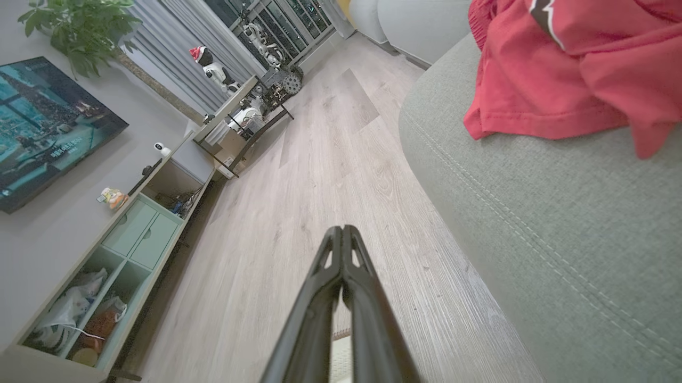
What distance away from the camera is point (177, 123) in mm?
2796

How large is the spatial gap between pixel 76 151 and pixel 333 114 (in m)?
1.76

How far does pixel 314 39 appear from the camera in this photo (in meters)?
3.55

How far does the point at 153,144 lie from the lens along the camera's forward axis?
239.8 centimetres

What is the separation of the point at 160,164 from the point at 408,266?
6.731 feet

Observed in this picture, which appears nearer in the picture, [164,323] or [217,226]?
[164,323]

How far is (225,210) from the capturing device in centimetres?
197.3

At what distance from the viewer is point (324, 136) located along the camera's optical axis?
161.4 cm

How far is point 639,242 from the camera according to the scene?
14.4cm

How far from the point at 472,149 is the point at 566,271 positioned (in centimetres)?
13.7

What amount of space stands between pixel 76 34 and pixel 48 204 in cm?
154.6

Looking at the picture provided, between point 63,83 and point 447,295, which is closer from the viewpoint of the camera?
point 447,295

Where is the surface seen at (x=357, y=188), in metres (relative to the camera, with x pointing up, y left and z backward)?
(0.014, -0.066, -1.031)

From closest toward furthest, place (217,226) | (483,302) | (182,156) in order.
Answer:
(483,302)
(217,226)
(182,156)

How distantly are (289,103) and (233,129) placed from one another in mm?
809

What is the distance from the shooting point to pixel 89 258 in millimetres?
1370

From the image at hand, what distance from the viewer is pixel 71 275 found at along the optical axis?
1.25 metres

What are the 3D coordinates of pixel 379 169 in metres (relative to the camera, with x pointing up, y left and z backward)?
(0.085, -0.149, -1.011)

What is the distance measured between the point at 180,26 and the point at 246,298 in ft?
11.23

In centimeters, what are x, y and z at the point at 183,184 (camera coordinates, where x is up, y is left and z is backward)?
(6.6, 127.3, -215.8)

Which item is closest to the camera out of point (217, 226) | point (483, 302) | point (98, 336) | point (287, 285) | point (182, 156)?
point (483, 302)

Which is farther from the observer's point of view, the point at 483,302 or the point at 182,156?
the point at 182,156

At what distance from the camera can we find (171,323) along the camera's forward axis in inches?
53.23
